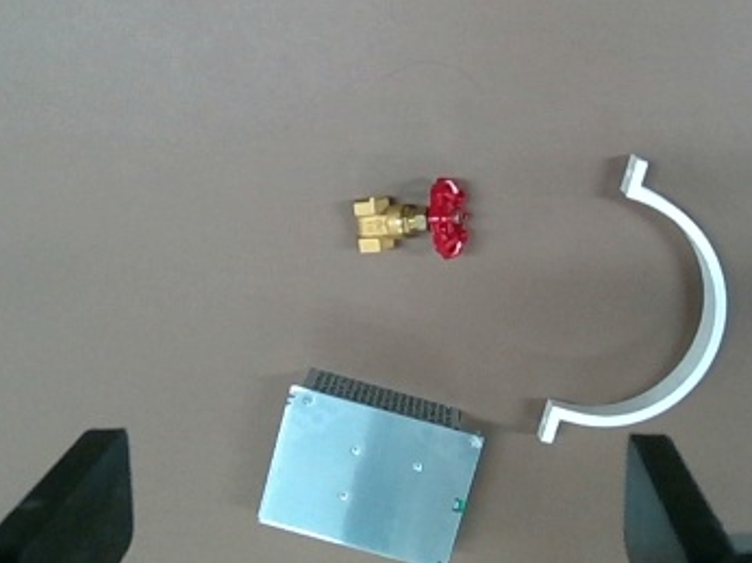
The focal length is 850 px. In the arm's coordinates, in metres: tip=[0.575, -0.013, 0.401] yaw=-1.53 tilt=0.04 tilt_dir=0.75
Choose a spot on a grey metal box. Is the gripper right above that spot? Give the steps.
Grey metal box: pixel (374, 470)
Spot straight below the gripper: (431, 228)
Gap right in the image ≈ -0.041 m
Gap up in the image ≈ -0.159 m
Image right, in the arm's axes = (cos(yaw), sin(yaw)) = (cos(-1.53), sin(-1.53)) = (0.041, -0.999)
Image up, in the arm's axes = (-sin(yaw), cos(yaw)) = (0.999, 0.041)
Move = gap right × image right + gap up × image up = -0.041 × (0.041, -0.999) + (-0.159) × (0.999, 0.041) = (-0.161, 0.034) m
Target = tip + move = (0.575, -0.013) + (-0.161, 0.034) = (0.414, 0.021) m
Distance to move = √((-0.161)² + 0.034²) = 0.165 m
Lined up (within 0.02 m)? 0.165 ≥ 0.02, so no
